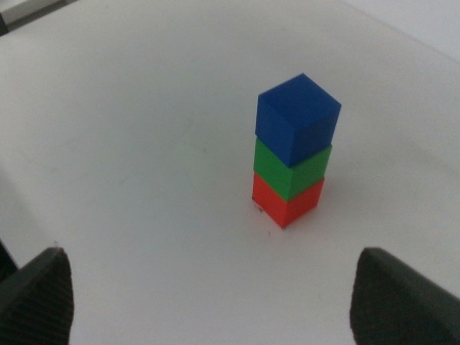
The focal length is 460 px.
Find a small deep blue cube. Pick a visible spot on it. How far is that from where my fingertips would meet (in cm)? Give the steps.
Where the fingertips would meet: pixel (213, 283), depth ≈ 11.9 cm
Small deep blue cube: pixel (297, 108), depth ≈ 38.0 cm
Forward = object depth − fingertip depth = 38.0 − 11.9 = 26.1 cm
Right of the fingertips ≈ 8.3 cm
Down from the fingertips ≈ -7.4 cm
Distance = √(forward² + right² + down²) = √(26.1² + 8.3² + (-7.4)²) = 28.4 cm
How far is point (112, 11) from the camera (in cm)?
72.7
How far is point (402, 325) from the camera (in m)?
0.095
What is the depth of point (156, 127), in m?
0.578
